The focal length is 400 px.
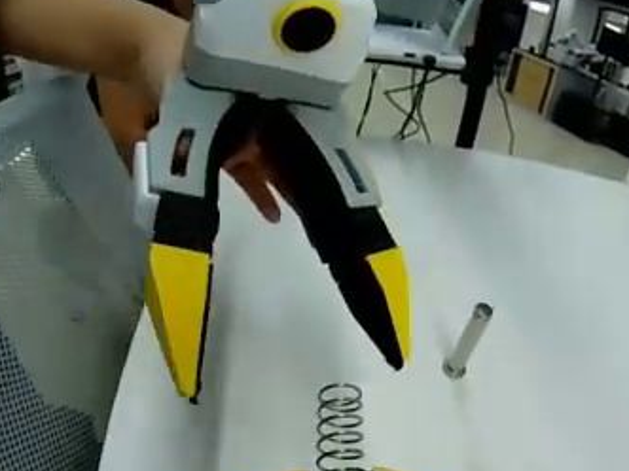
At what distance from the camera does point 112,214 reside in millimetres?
292

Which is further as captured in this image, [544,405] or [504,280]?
[504,280]

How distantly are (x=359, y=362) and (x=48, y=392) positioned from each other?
19.9 centimetres

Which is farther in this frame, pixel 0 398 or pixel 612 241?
pixel 612 241

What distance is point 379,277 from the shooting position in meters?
0.162

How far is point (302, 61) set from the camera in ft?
0.523

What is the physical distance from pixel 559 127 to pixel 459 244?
475.8cm

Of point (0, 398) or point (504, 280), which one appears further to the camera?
point (504, 280)

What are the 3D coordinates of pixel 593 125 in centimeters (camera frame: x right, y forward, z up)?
(317.9, 373.7, 142.0)

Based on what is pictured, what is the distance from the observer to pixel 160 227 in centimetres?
12.9

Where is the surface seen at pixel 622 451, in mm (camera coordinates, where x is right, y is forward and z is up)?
(215, 187, -139)

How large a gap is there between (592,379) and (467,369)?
11.2 cm

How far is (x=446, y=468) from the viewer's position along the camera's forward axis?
186 mm

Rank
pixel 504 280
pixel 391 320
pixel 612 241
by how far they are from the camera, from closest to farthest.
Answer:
pixel 391 320 → pixel 504 280 → pixel 612 241

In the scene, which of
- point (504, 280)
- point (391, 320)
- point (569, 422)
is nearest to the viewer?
point (391, 320)

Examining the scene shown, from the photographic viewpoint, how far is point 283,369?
0.787 ft

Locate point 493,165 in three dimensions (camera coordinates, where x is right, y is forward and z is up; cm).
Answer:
(27.4, 57.7, 11.7)

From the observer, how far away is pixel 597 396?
228mm

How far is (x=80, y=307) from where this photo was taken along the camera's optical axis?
0.775 feet

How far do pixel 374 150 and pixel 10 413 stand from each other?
1.718ft

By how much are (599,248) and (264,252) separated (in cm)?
40.2

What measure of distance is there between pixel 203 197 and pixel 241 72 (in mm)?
59

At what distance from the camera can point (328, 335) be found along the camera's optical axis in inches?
10.53
